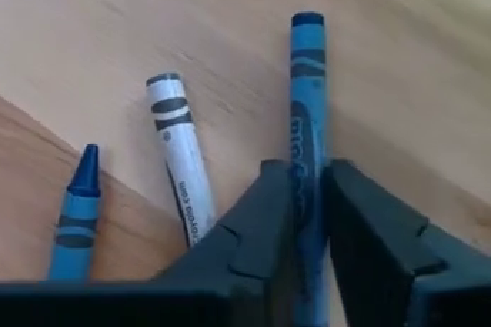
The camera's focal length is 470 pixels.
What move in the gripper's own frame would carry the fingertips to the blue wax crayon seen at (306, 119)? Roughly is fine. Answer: 0.00 m left; 0.02 m up; 0.01 m back
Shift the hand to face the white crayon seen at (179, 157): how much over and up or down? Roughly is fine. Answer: 0.03 m left; 0.01 m up
